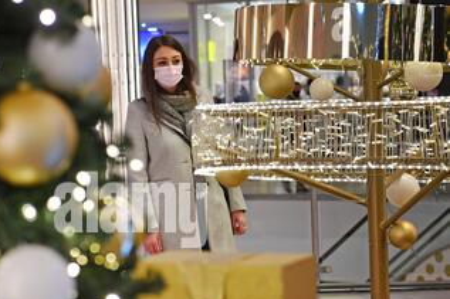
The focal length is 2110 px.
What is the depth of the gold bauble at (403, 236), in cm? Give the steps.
Edge pixels: (387, 234), (418, 234)
True span ≈ 7.2 cm
Span in the image = 418 − 387 = 31 px
Depth = focal length × true span / span in the image = 2110 × 7.2 / 31 = 490.1 cm
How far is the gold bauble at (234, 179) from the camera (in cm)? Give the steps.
Edge pixels: (215, 176), (248, 176)
True span ≈ 8.2 cm
Span in the image = 248 − 215 = 33 px
Depth = focal length × true span / span in the image = 2110 × 8.2 / 33 = 524.3 cm
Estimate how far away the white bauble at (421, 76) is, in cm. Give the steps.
Edge pixels: (403, 76), (442, 76)
True span ≈ 9.7 cm
Span in the image = 442 − 403 = 39 px
Depth = focal length × true span / span in the image = 2110 × 9.7 / 39 = 524.8 cm
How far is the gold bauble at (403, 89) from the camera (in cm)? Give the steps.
Edge pixels: (384, 91), (417, 91)
True span ≈ 9.1 cm
Span in the image = 417 − 384 = 33 px
Depth = focal length × true span / span in the image = 2110 × 9.1 / 33 = 581.8 cm
